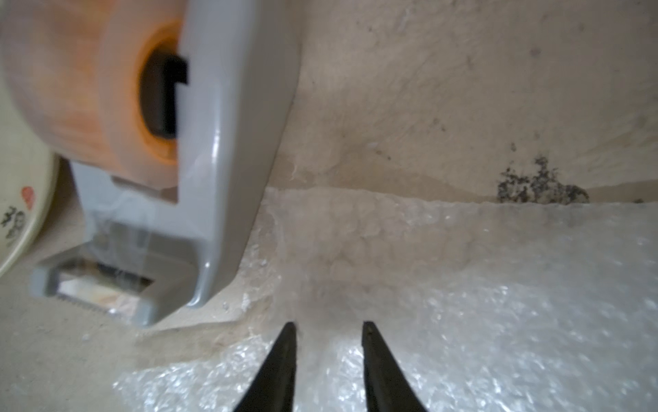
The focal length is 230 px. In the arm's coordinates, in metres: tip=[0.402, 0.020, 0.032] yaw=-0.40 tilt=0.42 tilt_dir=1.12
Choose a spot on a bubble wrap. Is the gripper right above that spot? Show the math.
Bubble wrap: at (508, 298)
Spot straight below the gripper: (327, 313)
Gap right in the picture ≈ 0.091 m
Gap up in the picture ≈ 0.007 m
Picture right, in the arm's axes = (cos(yaw), sin(yaw)) = (cos(-0.40), sin(-0.40)) = (0.921, -0.389)
Picture up, in the arm's axes = (-sin(yaw), cos(yaw)) = (0.389, 0.921)
Move = gap right × picture right + gap up × picture up = 0.091 × (0.921, -0.389) + 0.007 × (0.389, 0.921) = (0.087, -0.029) m
Goal = tip + move = (0.402, 0.020) + (0.087, -0.029) = (0.489, -0.009) m
Length of the move = √(0.087² + (-0.029)²) = 0.092 m
Lined up (within 0.02 m)? 0.092 ≥ 0.02, so no
